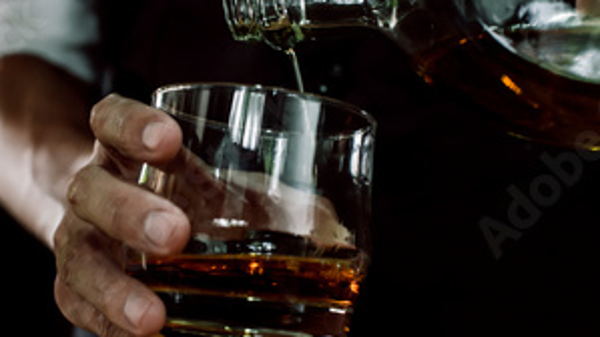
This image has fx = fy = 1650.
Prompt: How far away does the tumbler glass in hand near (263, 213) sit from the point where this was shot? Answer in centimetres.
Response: 61.2 centimeters

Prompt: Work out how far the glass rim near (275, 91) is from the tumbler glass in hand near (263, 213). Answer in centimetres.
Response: 4.5 centimeters

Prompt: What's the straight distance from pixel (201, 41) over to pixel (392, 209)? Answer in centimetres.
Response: 15.4 centimeters

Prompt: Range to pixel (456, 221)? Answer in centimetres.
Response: 93.1 centimeters

